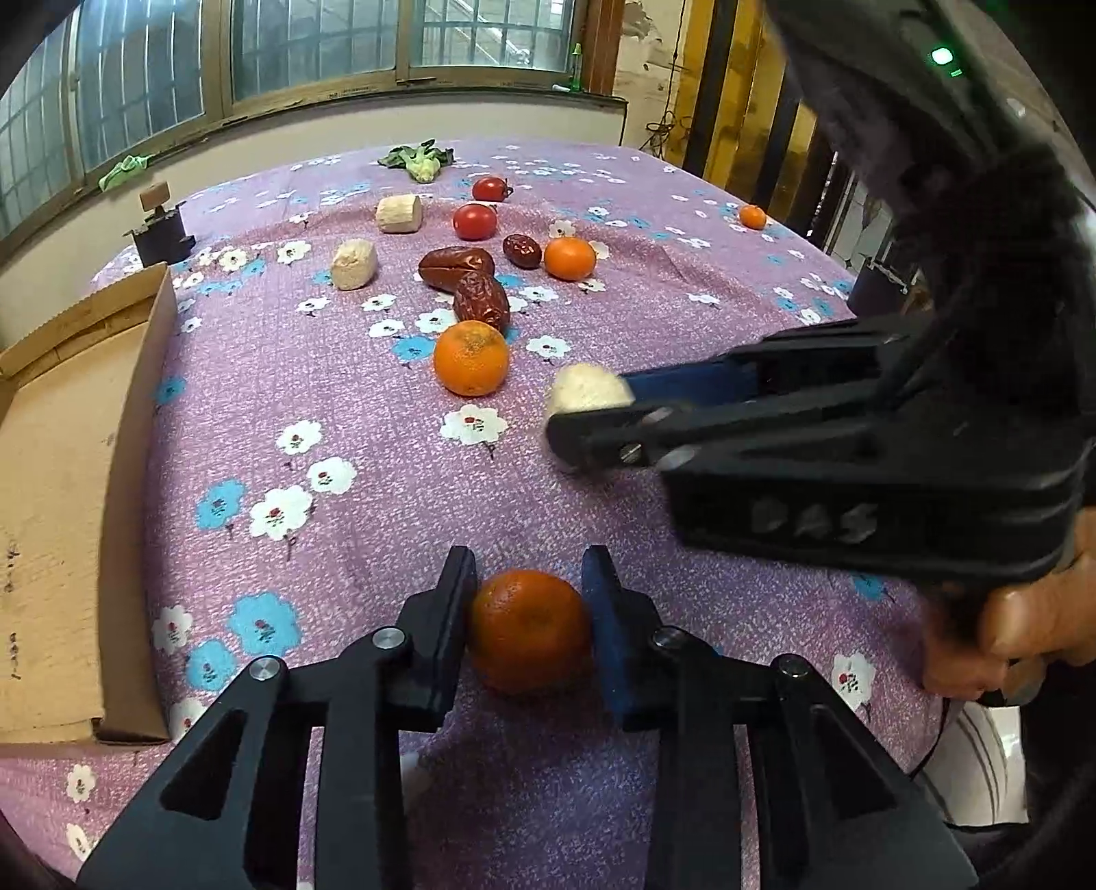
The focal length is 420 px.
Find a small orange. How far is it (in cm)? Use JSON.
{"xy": [470, 350], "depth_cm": 16.2}
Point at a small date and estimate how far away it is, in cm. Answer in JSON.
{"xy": [519, 248], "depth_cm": 25.4}
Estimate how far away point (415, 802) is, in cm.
7.7
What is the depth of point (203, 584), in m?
0.110
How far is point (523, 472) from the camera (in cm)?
15.5
